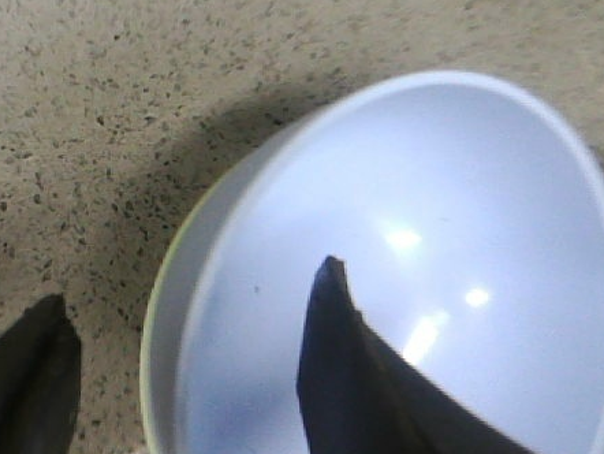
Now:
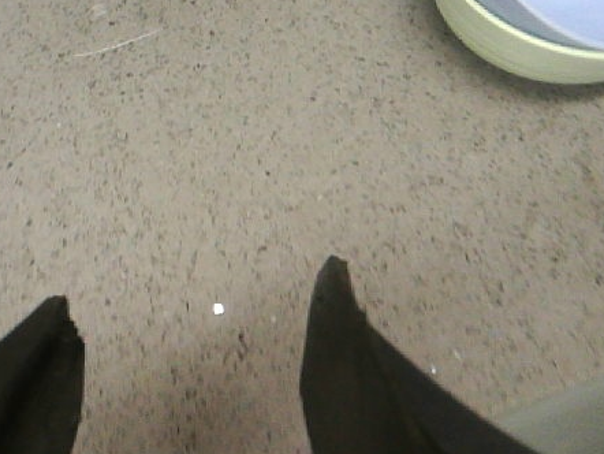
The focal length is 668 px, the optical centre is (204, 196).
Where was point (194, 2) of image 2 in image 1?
out of view
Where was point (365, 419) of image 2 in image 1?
on the gripper
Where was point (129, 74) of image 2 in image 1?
out of view
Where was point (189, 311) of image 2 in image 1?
out of view
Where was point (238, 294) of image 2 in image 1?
out of view
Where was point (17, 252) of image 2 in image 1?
out of view
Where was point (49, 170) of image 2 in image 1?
out of view
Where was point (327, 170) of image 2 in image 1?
out of view
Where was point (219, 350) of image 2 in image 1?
out of view
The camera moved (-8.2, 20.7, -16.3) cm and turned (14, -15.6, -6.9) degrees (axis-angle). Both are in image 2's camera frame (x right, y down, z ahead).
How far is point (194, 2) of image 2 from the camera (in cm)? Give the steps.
Match in image 1: out of view, so can't triangulate
Depth: about 35.6 cm
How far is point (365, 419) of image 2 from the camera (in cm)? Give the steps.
Match in image 1: it moves with the camera, so can't triangulate
Depth: about 9.5 cm
